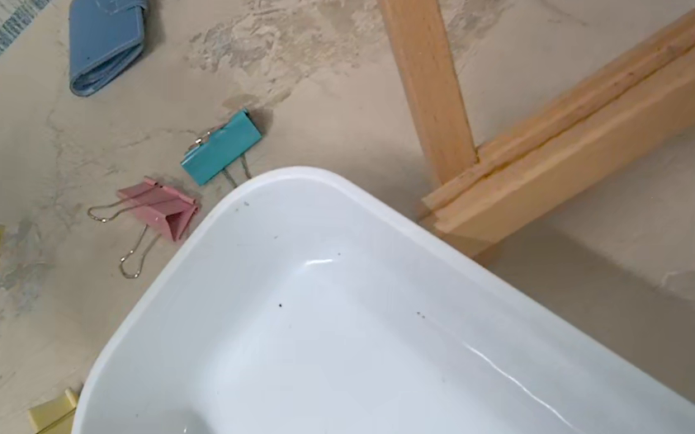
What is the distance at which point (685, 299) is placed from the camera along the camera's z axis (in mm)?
241

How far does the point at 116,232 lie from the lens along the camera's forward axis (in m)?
0.364

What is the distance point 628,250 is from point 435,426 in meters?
0.108

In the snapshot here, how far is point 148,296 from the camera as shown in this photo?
24.5 centimetres

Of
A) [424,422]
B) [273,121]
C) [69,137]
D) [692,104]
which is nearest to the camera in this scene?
[692,104]

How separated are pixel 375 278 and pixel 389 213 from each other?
0.067 m

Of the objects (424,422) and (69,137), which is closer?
(424,422)

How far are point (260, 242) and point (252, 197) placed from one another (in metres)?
0.030

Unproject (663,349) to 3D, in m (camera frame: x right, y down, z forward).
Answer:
(0.120, 0.047, 0.237)

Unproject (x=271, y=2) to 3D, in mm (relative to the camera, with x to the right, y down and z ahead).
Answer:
(-60, -152, 405)

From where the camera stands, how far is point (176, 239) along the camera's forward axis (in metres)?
0.341

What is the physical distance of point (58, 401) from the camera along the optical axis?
304mm

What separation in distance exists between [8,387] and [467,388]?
28.3 centimetres

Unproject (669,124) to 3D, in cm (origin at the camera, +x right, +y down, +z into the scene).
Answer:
(11.7, -3.3, 21.9)

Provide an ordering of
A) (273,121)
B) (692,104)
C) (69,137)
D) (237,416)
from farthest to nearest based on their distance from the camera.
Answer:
(69,137) > (273,121) > (237,416) > (692,104)

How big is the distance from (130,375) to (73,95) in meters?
0.290

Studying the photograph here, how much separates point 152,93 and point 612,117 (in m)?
0.321

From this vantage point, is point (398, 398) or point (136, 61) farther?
point (136, 61)

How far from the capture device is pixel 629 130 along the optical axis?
21.6cm

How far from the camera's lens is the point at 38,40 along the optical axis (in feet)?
1.659

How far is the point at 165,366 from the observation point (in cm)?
26.4

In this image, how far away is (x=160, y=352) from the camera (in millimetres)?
259

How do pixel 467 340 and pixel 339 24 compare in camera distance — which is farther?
pixel 339 24
